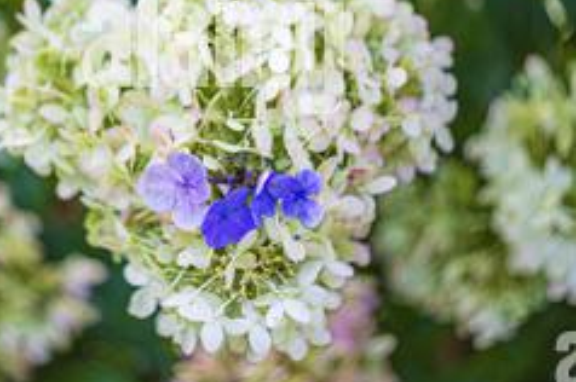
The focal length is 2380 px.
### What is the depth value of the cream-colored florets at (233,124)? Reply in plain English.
The image puts the cream-colored florets at (233,124) at a depth of 30.7 in.

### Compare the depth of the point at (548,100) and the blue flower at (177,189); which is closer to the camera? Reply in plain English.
Of the point at (548,100) and the blue flower at (177,189), the lower depth value goes to the blue flower at (177,189).

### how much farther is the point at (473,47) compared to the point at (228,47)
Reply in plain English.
Subtracting the depth of the point at (228,47) from that of the point at (473,47) gives 14.3 in.

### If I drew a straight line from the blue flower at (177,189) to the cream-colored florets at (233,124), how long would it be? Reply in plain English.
The segment joining the blue flower at (177,189) and the cream-colored florets at (233,124) has a length of 1.1 in.

